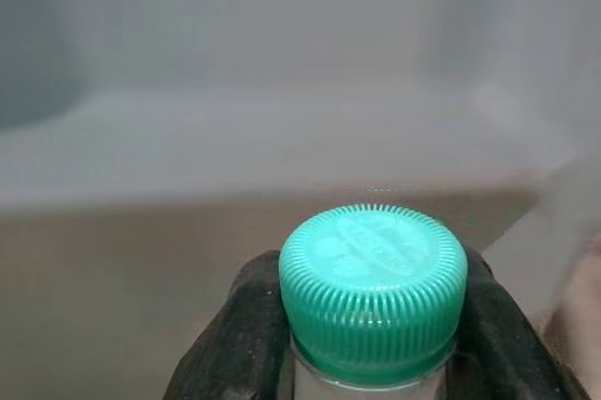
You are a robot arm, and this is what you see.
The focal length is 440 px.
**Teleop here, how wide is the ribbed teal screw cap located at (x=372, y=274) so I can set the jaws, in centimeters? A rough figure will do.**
3 centimeters

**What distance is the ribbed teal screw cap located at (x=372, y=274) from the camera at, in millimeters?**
67 millimeters

